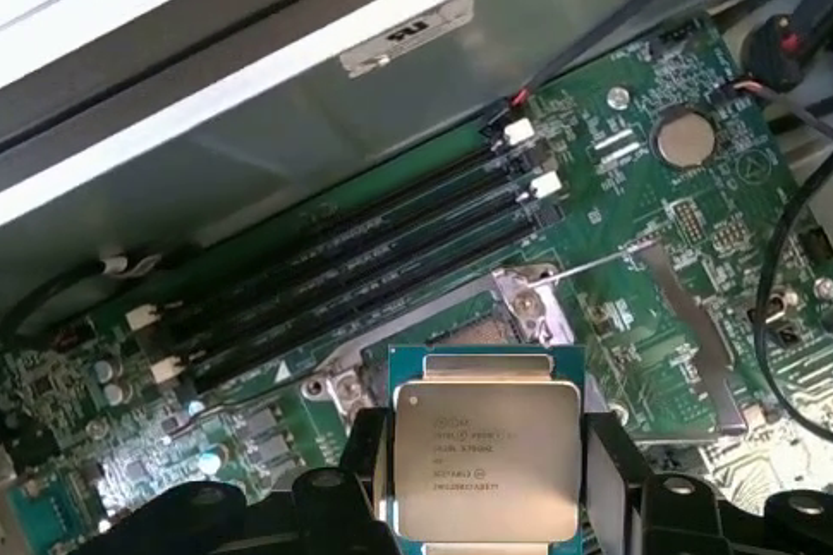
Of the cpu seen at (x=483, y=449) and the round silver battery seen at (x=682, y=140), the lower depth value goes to the cpu.
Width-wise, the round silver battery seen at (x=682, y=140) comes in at 2.2 cm.
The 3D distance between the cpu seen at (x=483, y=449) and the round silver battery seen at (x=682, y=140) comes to 15.3 cm.
